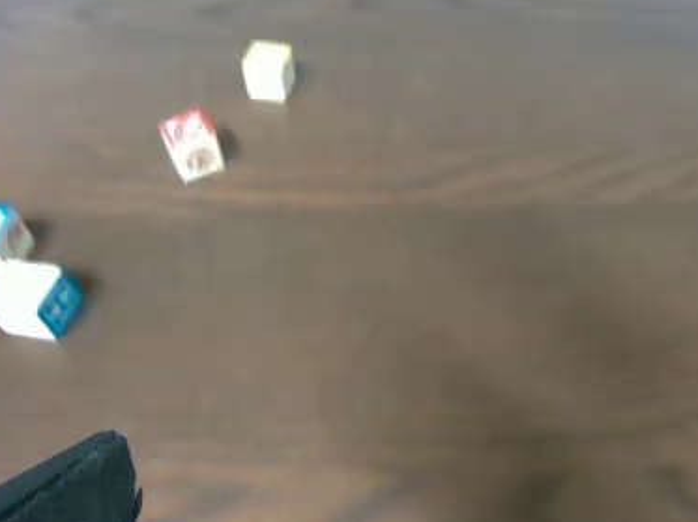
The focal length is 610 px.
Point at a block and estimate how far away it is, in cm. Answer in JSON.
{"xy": [34, 296], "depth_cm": 31.6}
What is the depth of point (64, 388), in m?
0.318
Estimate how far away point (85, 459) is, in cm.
8.4
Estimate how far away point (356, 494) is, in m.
0.290
